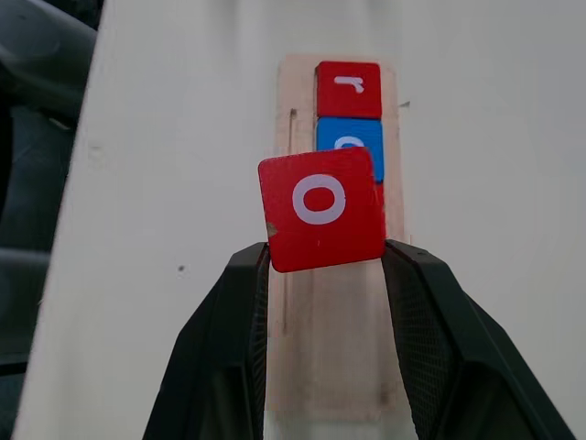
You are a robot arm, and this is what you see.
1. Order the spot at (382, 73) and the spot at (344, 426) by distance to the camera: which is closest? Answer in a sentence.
It looks like the spot at (344, 426) is nearer.
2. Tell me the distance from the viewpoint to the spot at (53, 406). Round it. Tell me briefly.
6 in from the camera.
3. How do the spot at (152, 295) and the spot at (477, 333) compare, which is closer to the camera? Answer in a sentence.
I'd say the spot at (477, 333).
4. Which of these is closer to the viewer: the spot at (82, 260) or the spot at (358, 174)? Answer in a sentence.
The spot at (358, 174) is nearer.
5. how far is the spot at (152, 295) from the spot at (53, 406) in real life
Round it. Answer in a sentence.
That's roughly 2 in.
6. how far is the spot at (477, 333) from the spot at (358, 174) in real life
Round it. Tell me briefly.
Looks like 2 in.
